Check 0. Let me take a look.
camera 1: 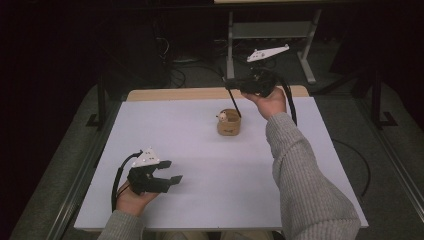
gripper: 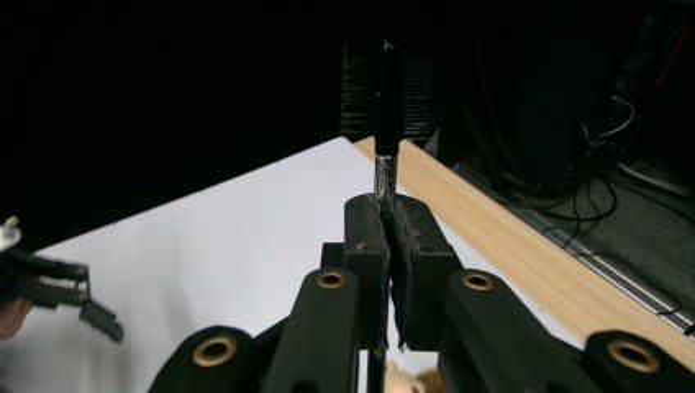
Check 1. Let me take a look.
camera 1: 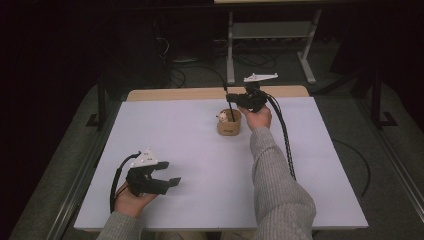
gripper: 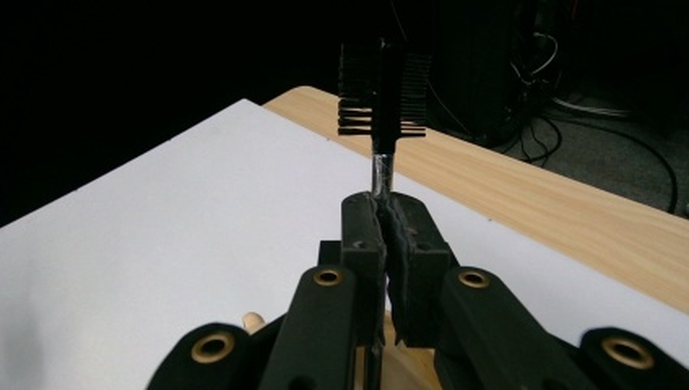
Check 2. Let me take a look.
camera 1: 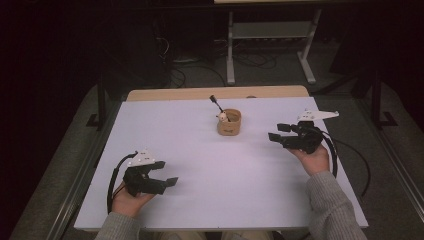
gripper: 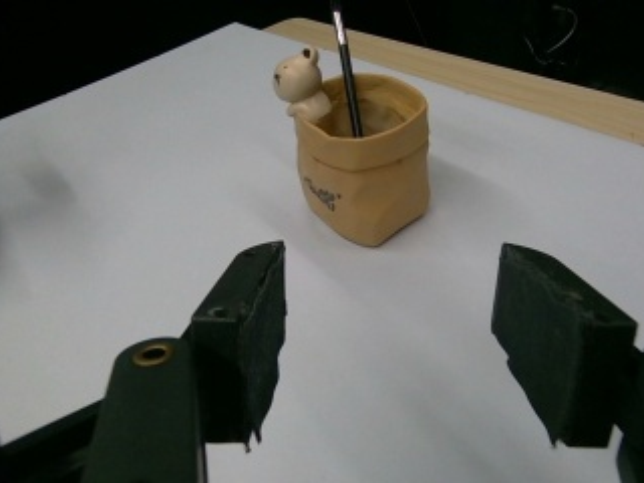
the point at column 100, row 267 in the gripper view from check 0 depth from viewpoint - 0.449 m
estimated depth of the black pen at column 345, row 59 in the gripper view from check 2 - 0.258 m
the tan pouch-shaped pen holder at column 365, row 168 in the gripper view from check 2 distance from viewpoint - 0.225 m
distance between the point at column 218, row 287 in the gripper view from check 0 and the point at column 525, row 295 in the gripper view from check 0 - 0.330 m
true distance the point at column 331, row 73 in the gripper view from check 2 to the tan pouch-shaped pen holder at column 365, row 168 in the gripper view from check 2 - 0.259 m
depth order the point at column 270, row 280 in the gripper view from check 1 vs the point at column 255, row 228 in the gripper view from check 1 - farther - the point at column 255, row 228 in the gripper view from check 1
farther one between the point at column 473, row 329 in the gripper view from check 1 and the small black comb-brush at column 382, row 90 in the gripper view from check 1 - the small black comb-brush at column 382, row 90 in the gripper view from check 1
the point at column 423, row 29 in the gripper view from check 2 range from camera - 1.334 m
